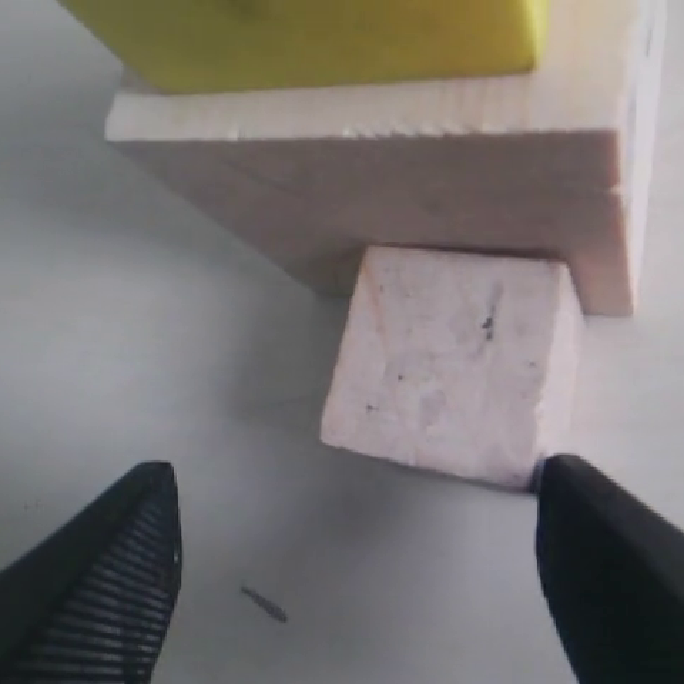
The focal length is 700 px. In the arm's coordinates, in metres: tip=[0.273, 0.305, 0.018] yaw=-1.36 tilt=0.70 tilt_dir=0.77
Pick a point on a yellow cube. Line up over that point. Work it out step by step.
Yellow cube: pixel (188, 46)
Going straight down, the gripper lands at: (429, 502)
Error right in the image ≈ -0.009 m
Error up in the image ≈ 0.063 m
Image right, in the arm's axes = (cos(yaw), sin(yaw)) = (cos(-1.36), sin(-1.36)) = (0.209, -0.978)
Image up, in the arm's axes = (-sin(yaw), cos(yaw)) = (0.978, 0.209)
Move = error right × image right + error up × image up = -0.009 × (0.209, -0.978) + 0.063 × (0.978, 0.209) = (0.060, 0.022) m
Target = tip + move = (0.273, 0.305) + (0.060, 0.022) = (0.333, 0.327) m
Distance to move = √(0.060² + 0.022²) = 0.064 m
Lined up before the move (within 0.02 m)? 0.064 ≥ 0.02, so no
